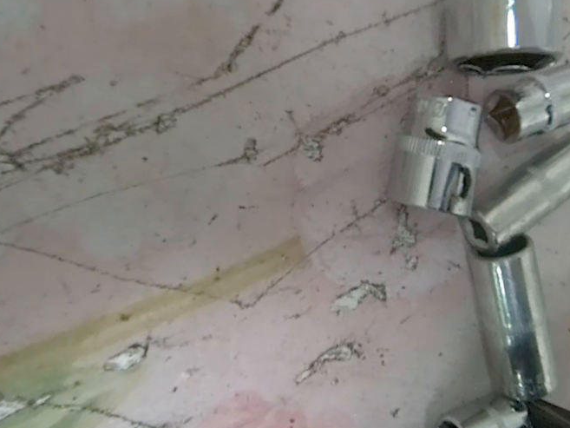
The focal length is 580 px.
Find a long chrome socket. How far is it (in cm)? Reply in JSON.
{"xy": [502, 269], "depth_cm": 17.4}
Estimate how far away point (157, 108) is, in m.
0.145
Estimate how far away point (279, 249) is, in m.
0.162
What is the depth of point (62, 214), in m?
0.138
